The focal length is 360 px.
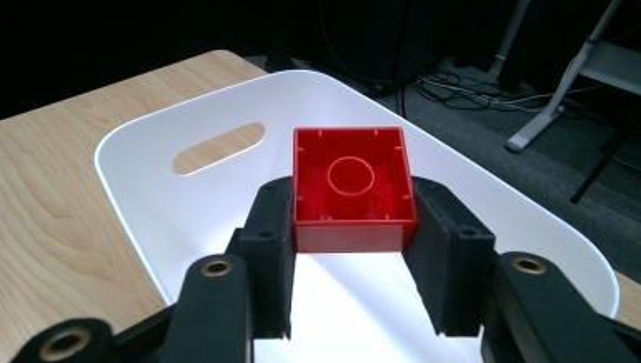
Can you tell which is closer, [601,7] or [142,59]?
[142,59]

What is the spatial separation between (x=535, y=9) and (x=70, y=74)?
1831 mm

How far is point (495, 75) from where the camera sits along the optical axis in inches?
78.32

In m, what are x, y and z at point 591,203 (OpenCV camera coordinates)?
(1.001, 0.083, 1.329)

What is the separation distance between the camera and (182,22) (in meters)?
1.15

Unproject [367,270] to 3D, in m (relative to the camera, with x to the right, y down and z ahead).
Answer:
(0.042, 0.080, 0.326)

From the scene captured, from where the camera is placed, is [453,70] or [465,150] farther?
[453,70]

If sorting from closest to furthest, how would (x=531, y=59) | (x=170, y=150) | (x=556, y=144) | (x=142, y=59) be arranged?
(x=170, y=150)
(x=142, y=59)
(x=556, y=144)
(x=531, y=59)

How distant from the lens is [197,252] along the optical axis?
0.32 m

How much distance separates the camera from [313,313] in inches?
11.69

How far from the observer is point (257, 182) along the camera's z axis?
339 mm

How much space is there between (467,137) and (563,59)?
0.64 metres

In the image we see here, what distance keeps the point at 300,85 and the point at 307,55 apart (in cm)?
139.8

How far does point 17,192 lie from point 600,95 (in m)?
2.08

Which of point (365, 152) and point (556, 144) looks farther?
point (556, 144)

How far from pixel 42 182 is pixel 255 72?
12.89 inches

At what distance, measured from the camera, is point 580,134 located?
5.391ft

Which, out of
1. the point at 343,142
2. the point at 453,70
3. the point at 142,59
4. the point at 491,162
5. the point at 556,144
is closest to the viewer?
the point at 343,142

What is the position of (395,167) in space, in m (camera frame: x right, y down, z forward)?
(0.021, -0.004, 0.101)

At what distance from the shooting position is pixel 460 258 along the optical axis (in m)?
0.07

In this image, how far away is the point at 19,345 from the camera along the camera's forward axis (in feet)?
0.88

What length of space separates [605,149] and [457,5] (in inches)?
35.68

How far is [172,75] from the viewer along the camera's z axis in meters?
0.56
